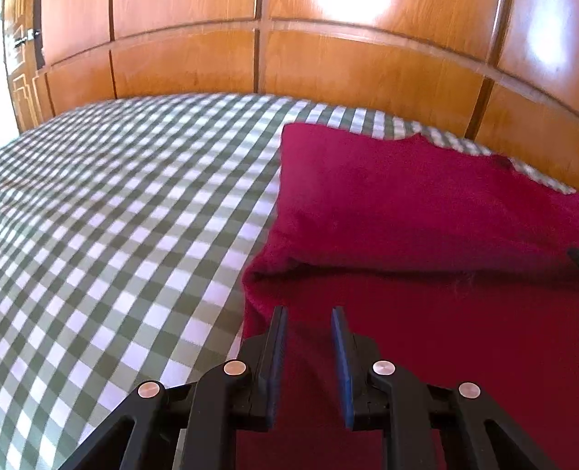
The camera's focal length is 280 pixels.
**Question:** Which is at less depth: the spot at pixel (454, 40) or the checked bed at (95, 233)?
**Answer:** Out of the spot at pixel (454, 40) and the checked bed at (95, 233), closest to the camera is the checked bed at (95, 233).

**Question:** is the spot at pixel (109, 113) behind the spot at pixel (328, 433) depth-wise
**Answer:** yes

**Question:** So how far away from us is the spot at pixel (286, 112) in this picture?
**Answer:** Judging by eye, the spot at pixel (286, 112) is 0.369 meters from the camera.

